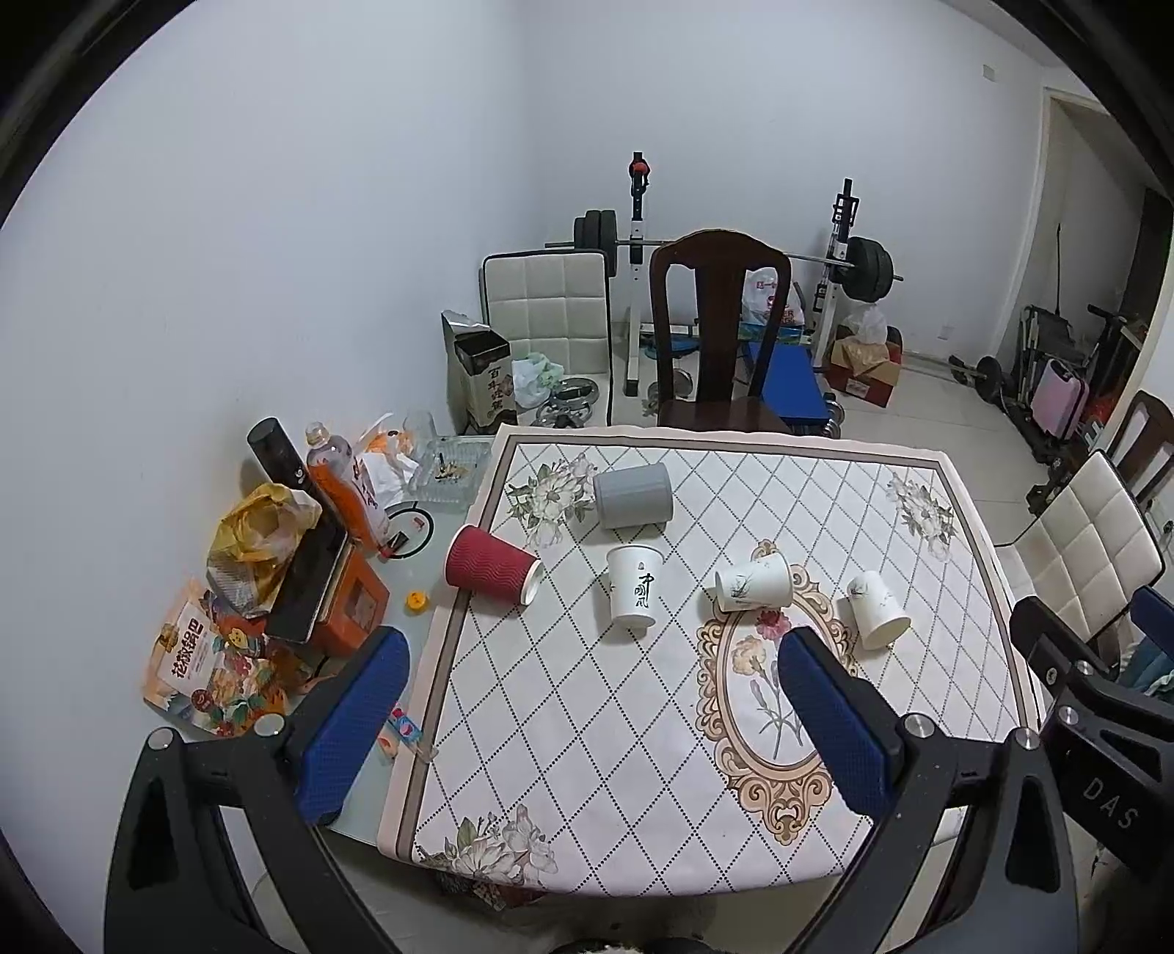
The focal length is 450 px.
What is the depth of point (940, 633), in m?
0.49
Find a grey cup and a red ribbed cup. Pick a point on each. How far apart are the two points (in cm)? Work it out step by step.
Grey cup: pixel (632, 495), depth ≈ 60.9 cm
Red ribbed cup: pixel (489, 565), depth ≈ 55.0 cm
Offset in the image plane ≈ 20.3 cm
Depth offset = 60.9 - 55.0 = 5.9 cm
Total distance = sqrt(offset in the image plane^2 + depth offset^2) = sqrt(20.3^2 + 5.9^2) = 21.1 cm
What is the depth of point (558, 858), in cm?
36.4
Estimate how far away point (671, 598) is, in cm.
58.0
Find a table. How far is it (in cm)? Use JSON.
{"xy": [557, 734], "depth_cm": 46.6}
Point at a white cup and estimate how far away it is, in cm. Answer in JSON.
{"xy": [753, 583], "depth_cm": 52.1}
